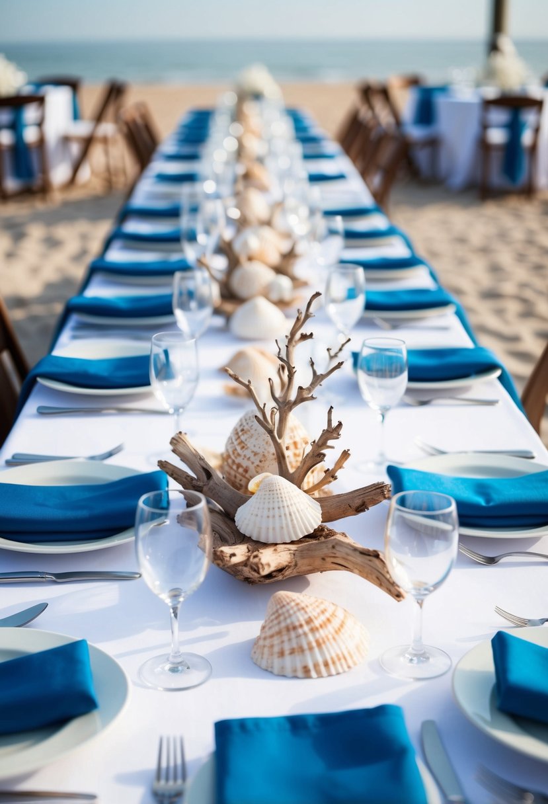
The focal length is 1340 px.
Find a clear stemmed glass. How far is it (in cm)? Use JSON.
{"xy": [174, 574], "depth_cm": 134.7}
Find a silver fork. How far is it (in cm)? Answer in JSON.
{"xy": [39, 457], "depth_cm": 182.9}
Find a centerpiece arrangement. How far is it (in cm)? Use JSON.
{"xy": [281, 483], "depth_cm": 150.4}
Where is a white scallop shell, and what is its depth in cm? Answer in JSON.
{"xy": [309, 637], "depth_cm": 138.7}
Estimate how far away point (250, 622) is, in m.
1.486
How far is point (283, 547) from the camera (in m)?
1.513
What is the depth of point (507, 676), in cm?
131.8
